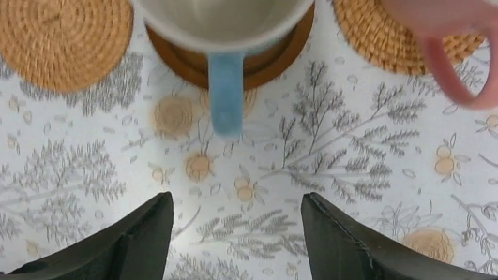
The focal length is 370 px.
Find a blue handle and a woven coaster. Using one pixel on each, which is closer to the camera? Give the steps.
Blue handle: pixel (226, 66), depth ≈ 14.7 cm
Woven coaster: pixel (59, 7), depth ≈ 24.2 cm
Comparison: 14.7 < 24.2
Closer: blue handle
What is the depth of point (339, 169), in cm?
25.5
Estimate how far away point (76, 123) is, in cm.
26.0
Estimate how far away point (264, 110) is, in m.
0.251
